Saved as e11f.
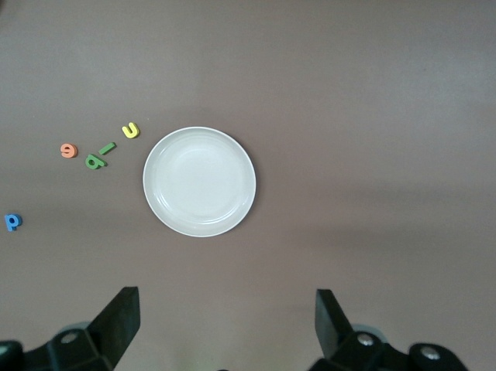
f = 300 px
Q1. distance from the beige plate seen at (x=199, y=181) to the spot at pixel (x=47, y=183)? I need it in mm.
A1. Best guess: 292 mm.

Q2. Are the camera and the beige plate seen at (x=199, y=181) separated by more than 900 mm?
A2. Nope.

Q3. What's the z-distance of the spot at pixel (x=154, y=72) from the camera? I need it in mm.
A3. Depth: 510 mm.

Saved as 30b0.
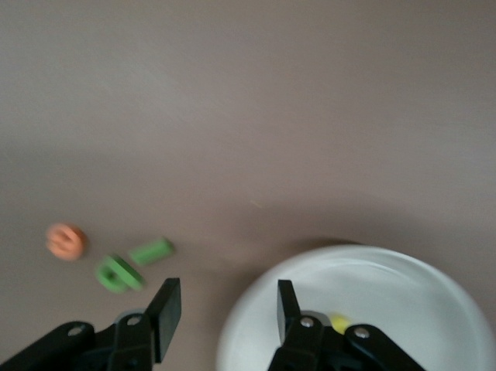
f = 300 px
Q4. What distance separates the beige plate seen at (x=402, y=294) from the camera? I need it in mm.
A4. Roughly 230 mm.

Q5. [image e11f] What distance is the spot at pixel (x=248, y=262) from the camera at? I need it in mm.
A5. Somewhere near 583 mm.

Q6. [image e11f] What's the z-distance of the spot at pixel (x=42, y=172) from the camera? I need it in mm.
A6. 558 mm or so.

